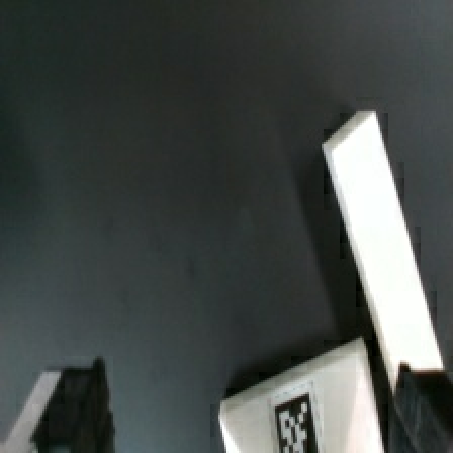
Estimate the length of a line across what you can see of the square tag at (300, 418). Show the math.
Physical size ≈ 2.4 cm
Edge pixels: (274, 421), (318, 417)
Apparent size = √((318 − 274)² + (421 − 417)²) = 44 px
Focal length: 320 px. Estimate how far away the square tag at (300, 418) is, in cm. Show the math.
Distance from the camera = focal length × physical size ÷ apparent size = 320 × 2.4 ÷ 44 = 17.5 cm
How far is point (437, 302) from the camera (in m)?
0.173
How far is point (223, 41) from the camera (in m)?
0.173
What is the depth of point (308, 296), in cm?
18.1
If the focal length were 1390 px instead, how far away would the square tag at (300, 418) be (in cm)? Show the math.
Distance from the camera = focal length × physical size ÷ apparent size = 1390 × 2.4 ÷ 44 = 75.8 cm
